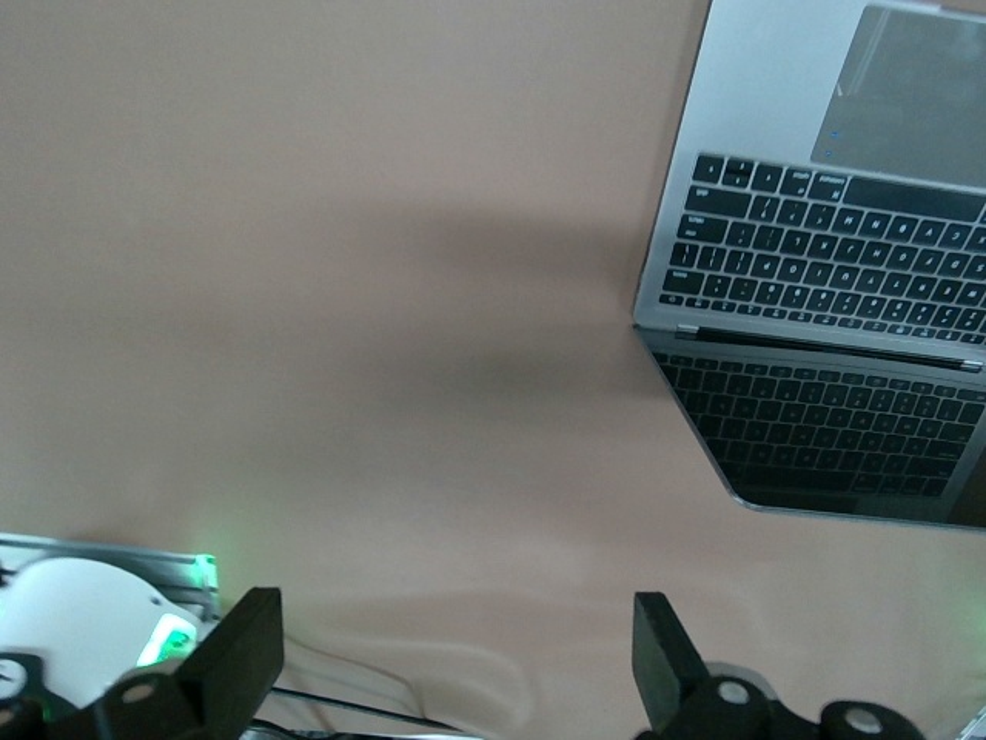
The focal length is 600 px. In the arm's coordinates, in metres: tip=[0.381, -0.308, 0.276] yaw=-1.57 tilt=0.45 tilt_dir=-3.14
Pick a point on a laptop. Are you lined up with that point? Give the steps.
Laptop: pixel (809, 312)
Going straight down, the gripper lands at: (480, 258)
Gap right in the picture ~ 0.232 m
Gap up in the picture ~ -0.042 m
Picture right, in the arm's axes = (cos(yaw), sin(yaw)) = (cos(-1.57), sin(-1.57)) = (0.001, -1.000)
Picture up, in the arm's axes = (-sin(yaw), cos(yaw)) = (1.000, 0.001)
Move = gap right * picture right + gap up * picture up = 0.232 * (0.001, -1.000) + (-0.042) * (1.000, 0.001) = (-0.042, -0.232) m
Target = tip + move = (0.381, -0.308) + (-0.042, -0.232) = (0.339, -0.540) m
Distance to move = sqrt((-0.042)**2 + (-0.232)**2) = 0.236 m
Lined up (within 0.02 m)? 0.236 >= 0.02, so no
